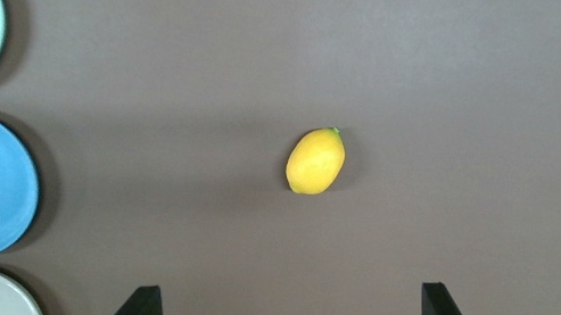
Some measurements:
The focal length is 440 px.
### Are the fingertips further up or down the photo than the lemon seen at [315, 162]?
The fingertips are further down in the photo.

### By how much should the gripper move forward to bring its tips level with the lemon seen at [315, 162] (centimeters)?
Around 35.7 cm to go.

